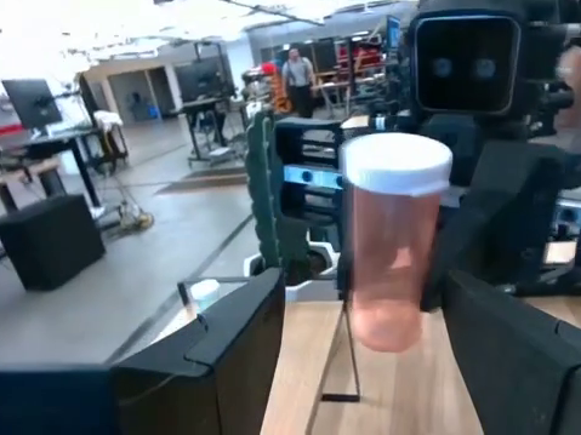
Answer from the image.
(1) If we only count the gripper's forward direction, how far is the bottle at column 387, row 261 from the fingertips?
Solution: around 6 millimeters
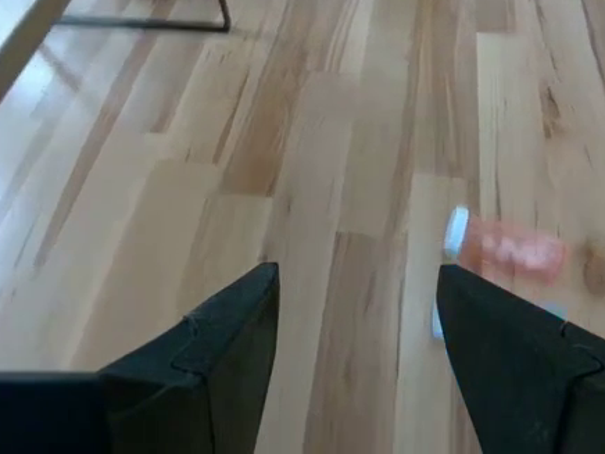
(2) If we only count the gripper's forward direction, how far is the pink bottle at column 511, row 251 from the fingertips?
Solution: around 139 millimeters
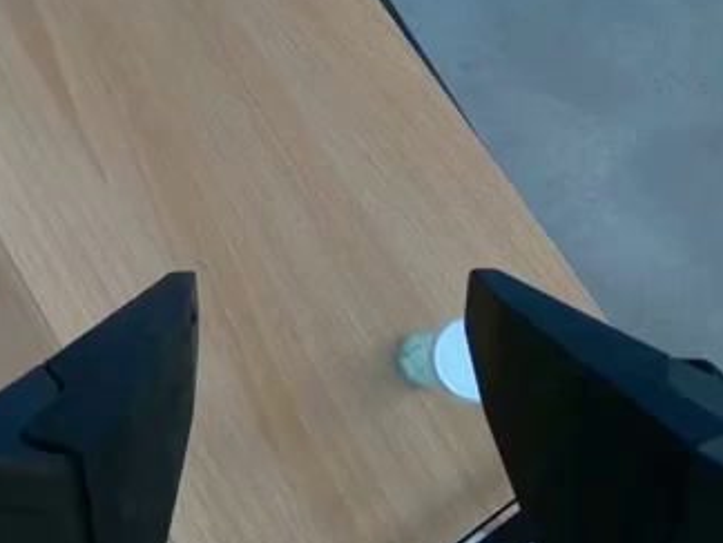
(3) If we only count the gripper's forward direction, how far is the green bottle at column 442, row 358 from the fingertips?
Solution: around 102 millimeters
